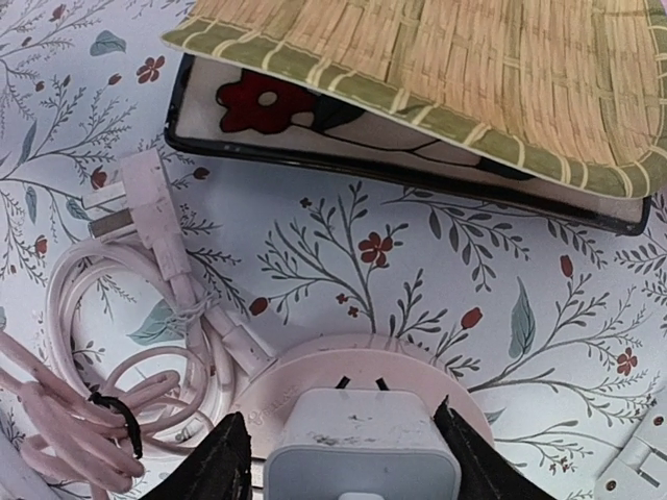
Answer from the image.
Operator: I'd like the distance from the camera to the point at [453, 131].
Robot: roughly 3.6 inches
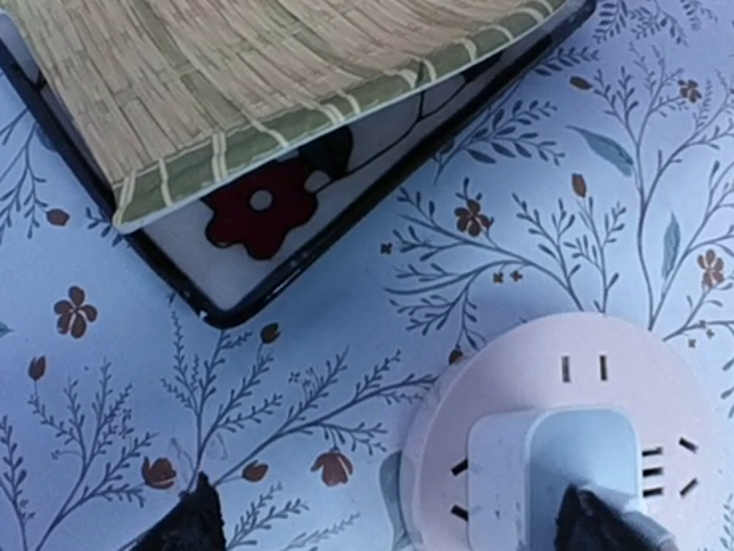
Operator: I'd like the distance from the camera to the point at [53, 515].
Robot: roughly 5.8 inches
